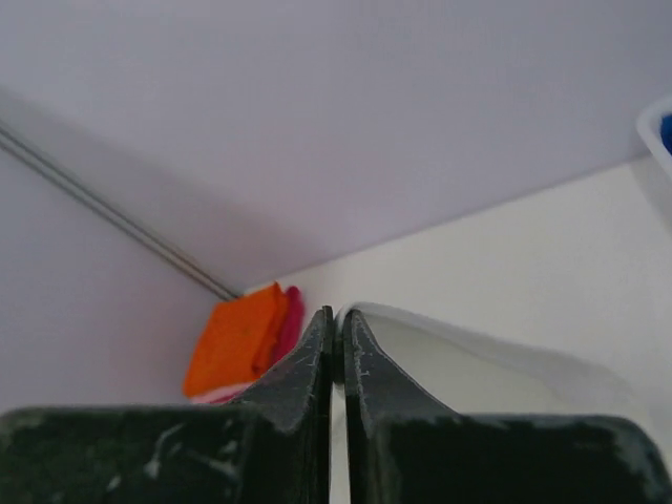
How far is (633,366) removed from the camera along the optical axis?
492 mm

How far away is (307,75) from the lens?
65.4cm

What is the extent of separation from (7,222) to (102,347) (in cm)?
28.2

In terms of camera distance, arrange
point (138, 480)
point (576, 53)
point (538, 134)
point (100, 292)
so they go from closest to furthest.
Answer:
point (138, 480) < point (576, 53) < point (538, 134) < point (100, 292)

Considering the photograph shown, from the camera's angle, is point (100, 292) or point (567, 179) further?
point (100, 292)

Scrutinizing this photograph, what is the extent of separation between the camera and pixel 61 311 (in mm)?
857

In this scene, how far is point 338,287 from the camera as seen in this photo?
3.003 ft

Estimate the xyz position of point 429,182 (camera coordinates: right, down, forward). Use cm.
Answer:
(15.9, -11.8, 76.4)

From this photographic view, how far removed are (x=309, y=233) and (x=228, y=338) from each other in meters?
0.264

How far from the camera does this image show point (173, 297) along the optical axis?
105.6 centimetres

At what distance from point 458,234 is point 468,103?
9.33 inches

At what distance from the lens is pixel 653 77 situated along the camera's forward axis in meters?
0.561

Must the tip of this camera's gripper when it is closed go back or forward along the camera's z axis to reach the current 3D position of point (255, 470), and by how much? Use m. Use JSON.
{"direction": "back", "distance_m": 0.115}

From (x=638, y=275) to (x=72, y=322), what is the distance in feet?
3.080

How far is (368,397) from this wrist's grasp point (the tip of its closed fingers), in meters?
0.072

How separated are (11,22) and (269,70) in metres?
0.385

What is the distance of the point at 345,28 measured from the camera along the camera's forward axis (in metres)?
0.592

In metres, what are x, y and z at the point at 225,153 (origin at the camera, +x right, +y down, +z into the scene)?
(-0.193, -0.171, 0.801)

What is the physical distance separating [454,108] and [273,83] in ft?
0.878

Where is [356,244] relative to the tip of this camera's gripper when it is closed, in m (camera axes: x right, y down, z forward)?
(0.041, -0.037, 0.779)

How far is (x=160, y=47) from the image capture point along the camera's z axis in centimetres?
66.5

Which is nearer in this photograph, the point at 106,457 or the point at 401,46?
the point at 106,457

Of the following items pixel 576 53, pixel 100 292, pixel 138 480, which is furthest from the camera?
pixel 100 292

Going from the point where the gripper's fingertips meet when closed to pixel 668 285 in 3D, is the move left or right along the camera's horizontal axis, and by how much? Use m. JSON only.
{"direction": "right", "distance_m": 0.395}

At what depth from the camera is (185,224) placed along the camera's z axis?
3.214 ft

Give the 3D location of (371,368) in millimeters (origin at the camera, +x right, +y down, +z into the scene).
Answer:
(7, 24, 93)

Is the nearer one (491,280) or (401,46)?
(401,46)
